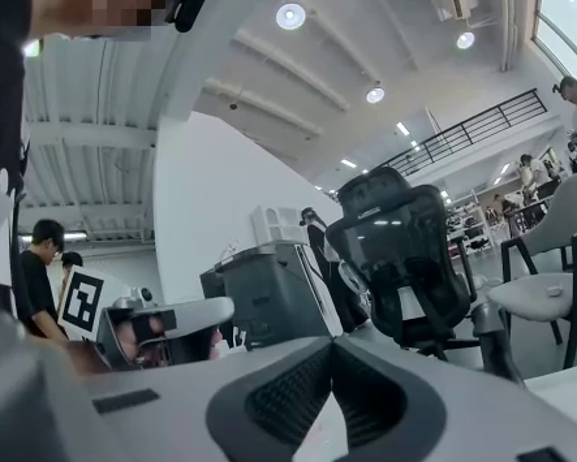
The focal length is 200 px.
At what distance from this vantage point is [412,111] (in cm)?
483.5

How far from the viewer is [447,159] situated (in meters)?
3.980

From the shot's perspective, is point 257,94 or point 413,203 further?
point 257,94

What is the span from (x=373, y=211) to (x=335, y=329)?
1014 mm

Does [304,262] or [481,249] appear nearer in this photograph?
[304,262]

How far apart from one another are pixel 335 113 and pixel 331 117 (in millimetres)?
200

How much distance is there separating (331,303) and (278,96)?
6167mm

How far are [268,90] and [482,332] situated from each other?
6.671m

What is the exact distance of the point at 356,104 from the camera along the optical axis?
5.839 metres

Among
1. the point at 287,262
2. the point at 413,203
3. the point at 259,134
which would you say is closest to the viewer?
the point at 413,203

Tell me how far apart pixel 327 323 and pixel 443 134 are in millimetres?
6019

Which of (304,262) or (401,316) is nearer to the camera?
(401,316)

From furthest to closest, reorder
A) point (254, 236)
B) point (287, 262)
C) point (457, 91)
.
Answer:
point (457, 91), point (254, 236), point (287, 262)

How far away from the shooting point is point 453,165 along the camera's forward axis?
388.7 centimetres

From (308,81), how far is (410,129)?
375.7 centimetres

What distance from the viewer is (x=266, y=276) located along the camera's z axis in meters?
1.192

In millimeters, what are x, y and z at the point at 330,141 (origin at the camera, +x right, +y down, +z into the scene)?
(1429, -3362, 6888)

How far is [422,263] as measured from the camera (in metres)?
0.692

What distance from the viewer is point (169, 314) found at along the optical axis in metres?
0.179

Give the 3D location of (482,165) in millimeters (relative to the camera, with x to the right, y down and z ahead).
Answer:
(5156, -1948, 3626)

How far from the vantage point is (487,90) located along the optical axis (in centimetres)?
302.8

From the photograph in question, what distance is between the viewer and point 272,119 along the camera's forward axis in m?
6.038

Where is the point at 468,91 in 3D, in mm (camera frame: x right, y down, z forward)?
(4766, -4186, 3458)
